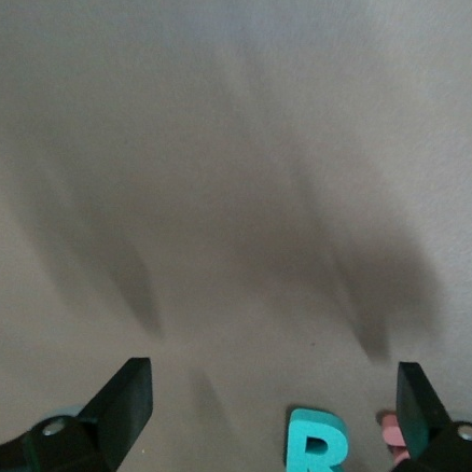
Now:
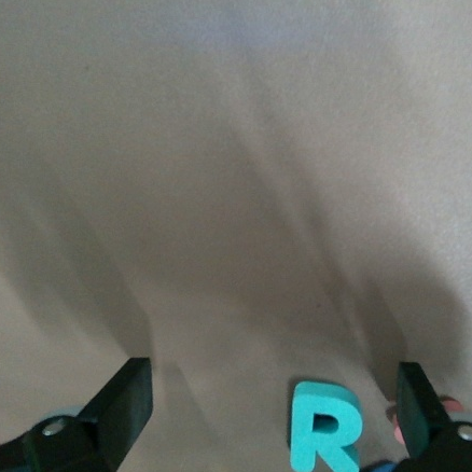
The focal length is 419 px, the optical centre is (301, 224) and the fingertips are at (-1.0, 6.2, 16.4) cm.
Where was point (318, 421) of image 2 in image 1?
[310, 443]
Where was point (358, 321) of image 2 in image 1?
[348, 342]
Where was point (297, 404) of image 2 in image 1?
[293, 428]
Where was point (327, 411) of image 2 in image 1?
[318, 435]
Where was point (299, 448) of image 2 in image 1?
[293, 466]
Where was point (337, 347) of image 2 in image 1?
[328, 380]
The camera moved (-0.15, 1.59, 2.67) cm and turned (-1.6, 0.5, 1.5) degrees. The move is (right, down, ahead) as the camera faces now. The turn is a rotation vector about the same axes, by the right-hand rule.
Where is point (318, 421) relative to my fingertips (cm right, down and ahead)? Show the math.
In image 1: (310, 443)
Lens distortion: small
Corrected for the turn = (310, 443) rotated by (1.6, -0.5, -1.5) degrees = (312, 428)
Disparity in y = 428 - 421 = 7 px, too small to triangulate
Estimated depth ≈ 15.5 cm
Right of the camera = (x - centre x) × depth / focal length = (318 - 301) × 15.5 / 419 = 0.6 cm
Down from the camera = (y - centre y) × depth / focal length = (421 - 224) × 15.5 / 419 = 7.3 cm
From the fingertips = (right, down, depth) - fingertips = (0.6, 7.3, 15.5) - (-1.0, 6.2, 16.4) = (1.6, 1.1, -0.9) cm
Would closing now pinch that exact spot? maybe
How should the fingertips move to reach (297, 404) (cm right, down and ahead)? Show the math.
In image 1: (293, 428)
Lens distortion: small
Corrected for the turn = (293, 428) rotated by (1.6, -0.5, -1.5) degrees = (295, 414)
Disparity in y = 414 - 404 = 10 px
Pixels from centre = 414 - 224 = 190 px
Depth = (focal length × move down - pixels from centre × move ahead) / disparity = (419 × 1.59 - 190 × 2.67) / 10 = (666.21 - 507.3) / 10 = 158.91 / 10 = 15.9 cm
Right of the camera = (x - centre x) × depth / focal length = (297 - 301) × 15.9 / 419 = -0.2 cm
Down from the camera = (y - centre y) × depth / focal length = (404 - 224) × 15.9 / 419 = 6.8 cm
From the fingertips = (right, down, depth) - fingertips = (-0.2, 6.8, 15.9) - (-1.0, 6.2, 16.4) = (0.8, 0.6, -0.5) cm
Would closing now pinch that exact spot? yes
